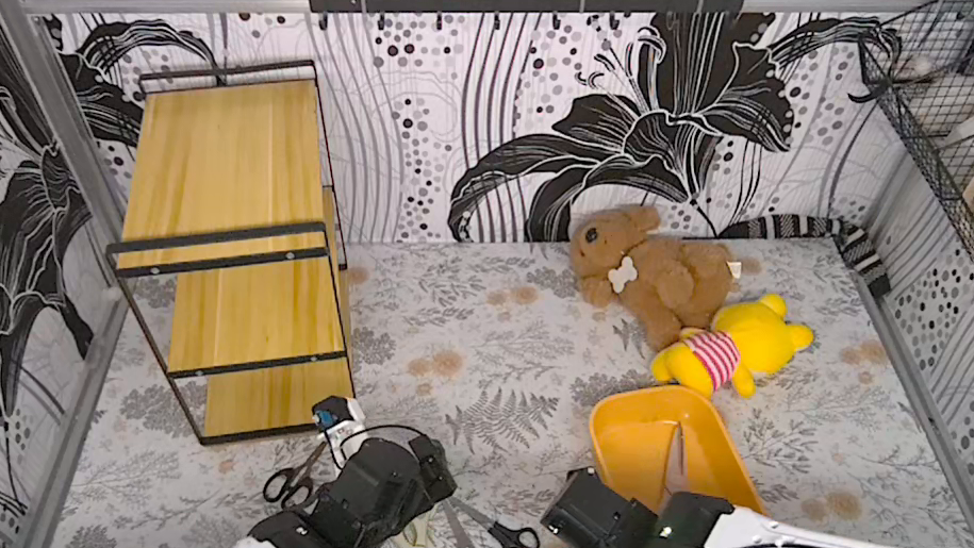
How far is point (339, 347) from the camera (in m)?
0.892
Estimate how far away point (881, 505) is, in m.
0.947
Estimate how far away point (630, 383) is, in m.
1.066
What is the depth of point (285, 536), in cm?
63.6
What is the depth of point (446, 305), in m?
1.162
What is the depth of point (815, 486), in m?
0.970
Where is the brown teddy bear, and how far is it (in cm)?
(671, 288), 103.4 cm
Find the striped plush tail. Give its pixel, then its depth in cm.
(762, 226), 123.8 cm
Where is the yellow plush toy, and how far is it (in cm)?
(740, 345), 102.5 cm
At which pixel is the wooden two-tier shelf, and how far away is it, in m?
(238, 284), 0.957 m
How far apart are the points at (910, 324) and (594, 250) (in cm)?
50.0
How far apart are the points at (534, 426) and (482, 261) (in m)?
0.312
